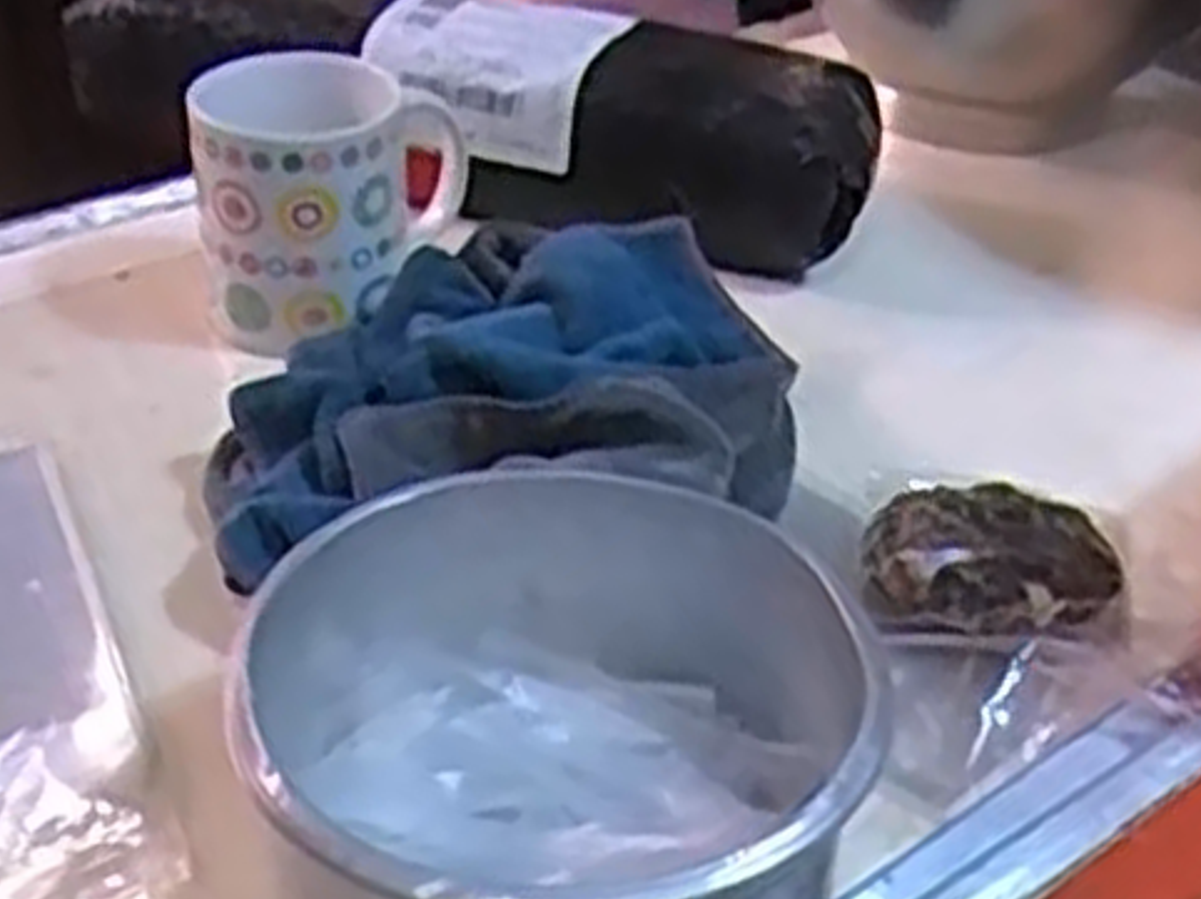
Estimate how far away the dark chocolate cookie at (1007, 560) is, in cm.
57.5
